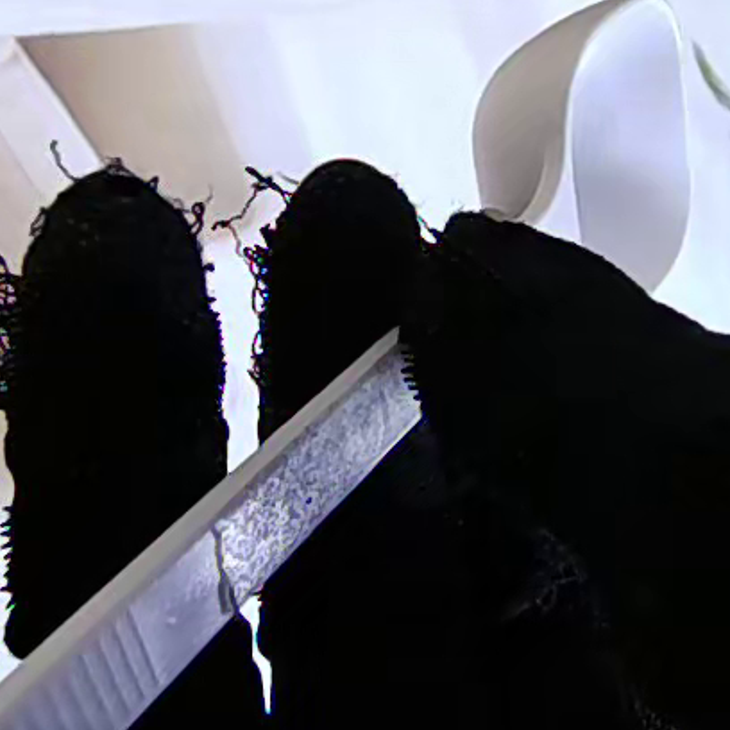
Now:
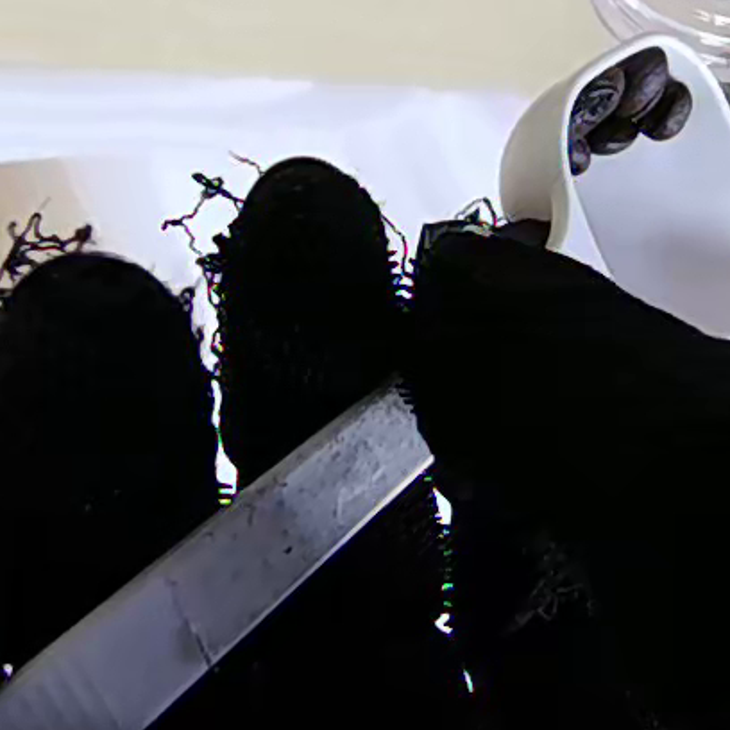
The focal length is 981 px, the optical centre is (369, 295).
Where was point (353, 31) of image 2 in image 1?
out of view
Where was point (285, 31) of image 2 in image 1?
out of view
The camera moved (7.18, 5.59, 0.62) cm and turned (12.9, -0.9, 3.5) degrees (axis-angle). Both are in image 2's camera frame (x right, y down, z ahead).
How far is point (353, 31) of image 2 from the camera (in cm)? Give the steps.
Same point in image 1: out of view, so can't triangulate
Depth ≈ 61.2 cm
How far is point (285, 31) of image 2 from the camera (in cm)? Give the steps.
Same point in image 1: out of view, so can't triangulate
Depth ≈ 57.9 cm
